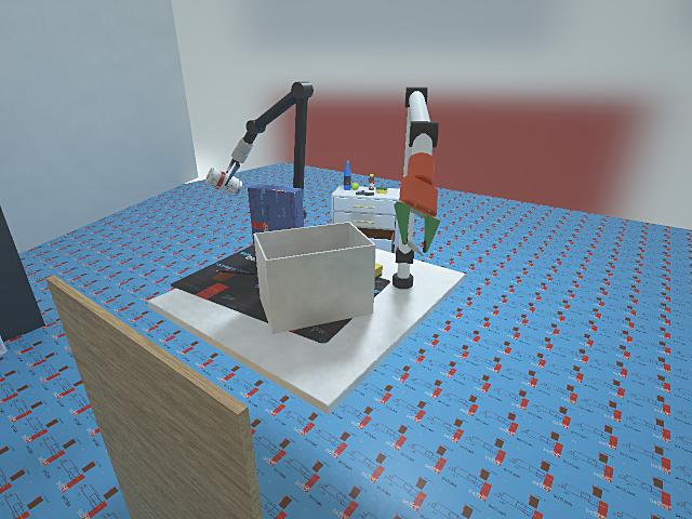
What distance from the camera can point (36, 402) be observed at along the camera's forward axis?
193.3 cm

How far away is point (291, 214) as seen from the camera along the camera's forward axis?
1344mm

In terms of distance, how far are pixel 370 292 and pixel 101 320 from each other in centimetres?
66.1

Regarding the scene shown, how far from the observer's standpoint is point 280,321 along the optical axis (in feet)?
3.50

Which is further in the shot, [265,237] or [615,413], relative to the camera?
[615,413]

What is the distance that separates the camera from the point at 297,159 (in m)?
1.45

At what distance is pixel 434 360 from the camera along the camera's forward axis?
2229 mm

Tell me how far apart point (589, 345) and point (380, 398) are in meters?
1.35

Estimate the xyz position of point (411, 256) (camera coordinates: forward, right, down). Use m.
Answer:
(1.261, 0.208, -0.009)

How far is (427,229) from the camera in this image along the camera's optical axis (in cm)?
75.5

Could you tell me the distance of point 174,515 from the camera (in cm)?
103.0

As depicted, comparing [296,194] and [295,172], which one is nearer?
[296,194]

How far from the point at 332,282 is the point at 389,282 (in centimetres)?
32.6

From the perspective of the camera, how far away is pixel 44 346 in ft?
7.66

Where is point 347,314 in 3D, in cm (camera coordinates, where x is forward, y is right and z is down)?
(113.7, 0.5, 15.7)

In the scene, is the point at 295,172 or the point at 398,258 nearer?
the point at 398,258

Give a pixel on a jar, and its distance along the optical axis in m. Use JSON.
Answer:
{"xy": [221, 182], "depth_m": 1.651}

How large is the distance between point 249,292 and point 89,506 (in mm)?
1049
